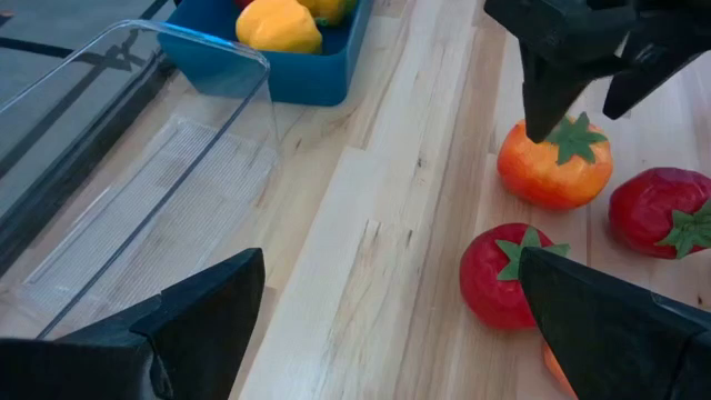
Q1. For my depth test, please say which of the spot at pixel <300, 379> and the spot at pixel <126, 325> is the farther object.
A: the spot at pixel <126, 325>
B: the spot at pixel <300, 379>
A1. B

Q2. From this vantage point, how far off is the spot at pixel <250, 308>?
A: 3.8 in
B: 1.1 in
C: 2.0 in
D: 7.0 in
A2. A

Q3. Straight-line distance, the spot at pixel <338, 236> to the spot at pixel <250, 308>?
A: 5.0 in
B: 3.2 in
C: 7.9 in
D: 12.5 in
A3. C

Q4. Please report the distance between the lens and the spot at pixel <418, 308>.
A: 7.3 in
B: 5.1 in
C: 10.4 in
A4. C

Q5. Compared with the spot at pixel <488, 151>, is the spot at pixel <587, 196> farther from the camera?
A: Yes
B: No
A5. B

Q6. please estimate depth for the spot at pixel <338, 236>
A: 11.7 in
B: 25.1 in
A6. A

